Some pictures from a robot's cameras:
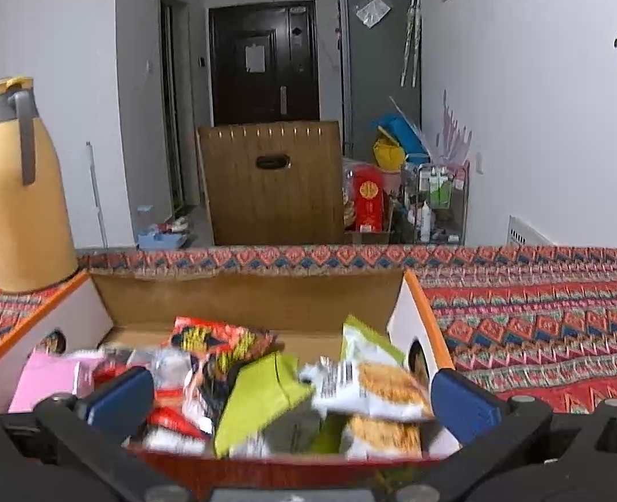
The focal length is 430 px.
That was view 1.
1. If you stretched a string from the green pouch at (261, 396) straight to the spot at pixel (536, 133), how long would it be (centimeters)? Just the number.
135.1
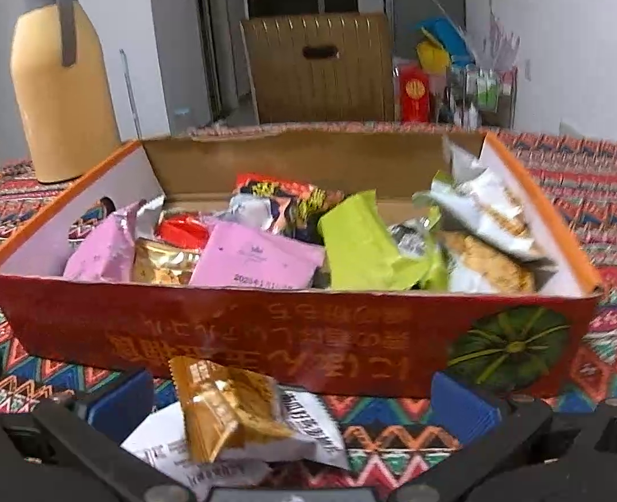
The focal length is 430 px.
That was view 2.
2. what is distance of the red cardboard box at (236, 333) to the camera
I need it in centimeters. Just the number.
18.5
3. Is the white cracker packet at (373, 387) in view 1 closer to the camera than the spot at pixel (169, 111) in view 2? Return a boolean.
True
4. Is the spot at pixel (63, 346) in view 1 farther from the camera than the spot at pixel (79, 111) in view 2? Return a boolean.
False
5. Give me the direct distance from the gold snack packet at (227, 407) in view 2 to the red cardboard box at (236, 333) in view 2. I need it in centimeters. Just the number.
4.3
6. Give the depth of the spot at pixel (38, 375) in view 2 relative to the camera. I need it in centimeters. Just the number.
21.9
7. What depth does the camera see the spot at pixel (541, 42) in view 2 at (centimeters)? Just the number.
136.8
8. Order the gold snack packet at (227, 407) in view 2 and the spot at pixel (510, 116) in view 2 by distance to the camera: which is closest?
gold snack packet at (227, 407) in view 2
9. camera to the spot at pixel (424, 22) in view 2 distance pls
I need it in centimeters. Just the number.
239.5
